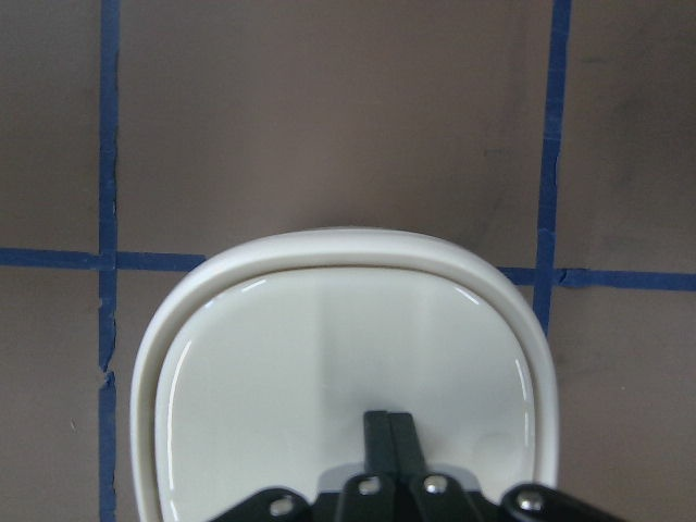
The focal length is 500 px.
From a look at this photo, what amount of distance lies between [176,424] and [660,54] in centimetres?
29.6

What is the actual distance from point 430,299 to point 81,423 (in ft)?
0.78

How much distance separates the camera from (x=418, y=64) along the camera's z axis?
26.8 cm

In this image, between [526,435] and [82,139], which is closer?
[526,435]

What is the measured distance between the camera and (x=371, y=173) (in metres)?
0.27

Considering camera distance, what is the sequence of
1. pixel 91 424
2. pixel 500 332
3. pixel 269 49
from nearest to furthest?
pixel 500 332 < pixel 269 49 < pixel 91 424

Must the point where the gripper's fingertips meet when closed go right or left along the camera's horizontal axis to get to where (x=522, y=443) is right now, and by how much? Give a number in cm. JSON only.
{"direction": "right", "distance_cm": 4.5}

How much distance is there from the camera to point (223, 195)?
0.900 ft

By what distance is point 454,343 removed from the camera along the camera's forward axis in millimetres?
162

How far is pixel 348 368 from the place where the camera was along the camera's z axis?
0.532 ft

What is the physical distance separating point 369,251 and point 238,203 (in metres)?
0.14

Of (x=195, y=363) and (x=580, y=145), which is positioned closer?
(x=195, y=363)

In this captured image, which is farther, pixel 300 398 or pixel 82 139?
pixel 82 139

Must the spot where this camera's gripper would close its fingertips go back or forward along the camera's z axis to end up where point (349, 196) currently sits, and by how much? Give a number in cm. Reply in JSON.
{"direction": "forward", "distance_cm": 11.5}

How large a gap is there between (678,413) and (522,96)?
20.3 cm

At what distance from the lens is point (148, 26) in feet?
0.87

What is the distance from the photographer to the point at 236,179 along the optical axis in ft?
0.90

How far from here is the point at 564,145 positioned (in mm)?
273

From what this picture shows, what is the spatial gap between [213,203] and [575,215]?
19.9 centimetres

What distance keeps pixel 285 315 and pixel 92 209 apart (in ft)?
0.56

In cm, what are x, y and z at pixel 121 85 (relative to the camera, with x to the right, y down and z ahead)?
(-12.4, -9.2, 26.7)

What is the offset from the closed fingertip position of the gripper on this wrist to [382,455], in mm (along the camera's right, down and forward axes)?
(-4, -9, -30)

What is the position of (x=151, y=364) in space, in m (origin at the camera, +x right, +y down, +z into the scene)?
(-0.068, 0.036, 0.168)

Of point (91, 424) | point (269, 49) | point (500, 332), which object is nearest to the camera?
point (500, 332)

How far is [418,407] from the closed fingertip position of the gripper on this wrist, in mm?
16

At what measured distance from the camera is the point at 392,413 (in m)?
0.16

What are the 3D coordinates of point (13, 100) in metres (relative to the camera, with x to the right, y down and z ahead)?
(-0.182, -0.084, 0.267)
